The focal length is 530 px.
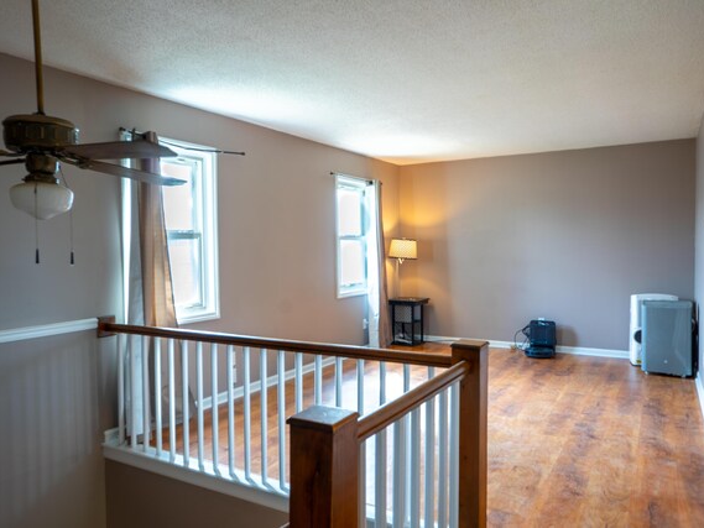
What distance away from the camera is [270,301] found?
4.73m

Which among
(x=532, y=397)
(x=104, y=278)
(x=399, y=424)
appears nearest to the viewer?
(x=399, y=424)

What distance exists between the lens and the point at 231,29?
102 inches

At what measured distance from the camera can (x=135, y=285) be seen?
3472 millimetres

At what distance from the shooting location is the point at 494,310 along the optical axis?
21.5ft

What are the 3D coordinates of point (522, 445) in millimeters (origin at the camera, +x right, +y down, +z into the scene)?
(1088, 1159, 3350)

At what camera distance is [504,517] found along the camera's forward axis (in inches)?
99.4

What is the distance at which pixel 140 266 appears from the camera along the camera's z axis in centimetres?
348

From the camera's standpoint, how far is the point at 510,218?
21.0ft

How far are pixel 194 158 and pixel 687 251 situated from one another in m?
4.99

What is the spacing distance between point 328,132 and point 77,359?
2.91 metres

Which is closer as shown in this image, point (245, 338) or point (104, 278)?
point (245, 338)

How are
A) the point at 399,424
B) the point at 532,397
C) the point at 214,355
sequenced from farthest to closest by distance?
the point at 532,397 > the point at 214,355 > the point at 399,424

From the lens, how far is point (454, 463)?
1.91 meters

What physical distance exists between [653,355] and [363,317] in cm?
300

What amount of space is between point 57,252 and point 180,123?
4.40ft

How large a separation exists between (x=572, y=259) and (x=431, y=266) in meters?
1.74

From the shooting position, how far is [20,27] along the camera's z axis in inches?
101

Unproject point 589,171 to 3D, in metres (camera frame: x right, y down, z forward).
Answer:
(2.67, -1.04, 5.92)

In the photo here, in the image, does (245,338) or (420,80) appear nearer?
(245,338)

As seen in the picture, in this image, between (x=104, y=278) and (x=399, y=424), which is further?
(x=104, y=278)

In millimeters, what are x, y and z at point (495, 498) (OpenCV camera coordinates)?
(735, 1204, 2695)

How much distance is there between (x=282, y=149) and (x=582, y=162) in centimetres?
342
